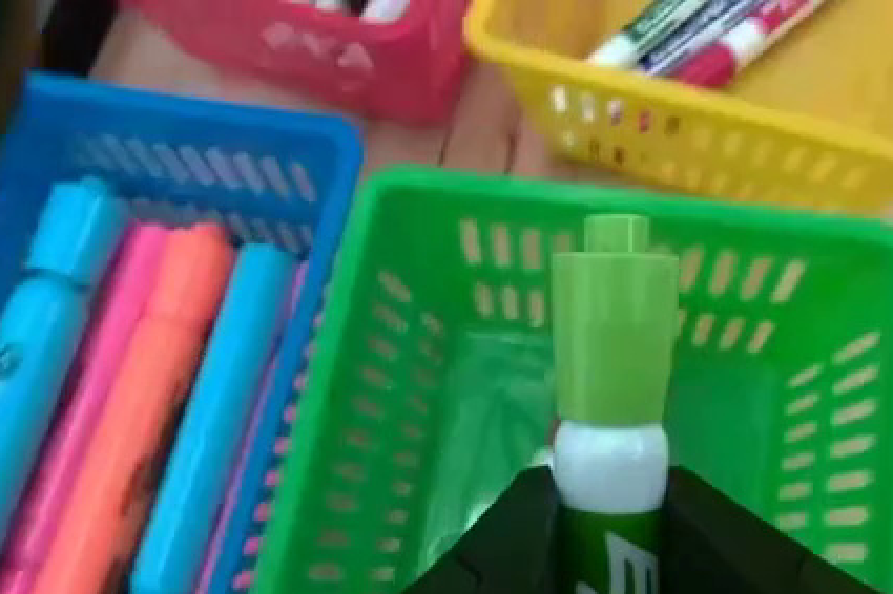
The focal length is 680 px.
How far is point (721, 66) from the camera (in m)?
0.193
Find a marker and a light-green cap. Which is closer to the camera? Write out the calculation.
Marker: at (78, 586), depth: about 15.7 cm
Light-green cap: at (616, 280), depth: about 8.6 cm
Depths: 8.6 < 15.7
Closer to the camera: light-green cap
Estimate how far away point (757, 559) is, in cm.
7.3
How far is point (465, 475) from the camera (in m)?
0.178
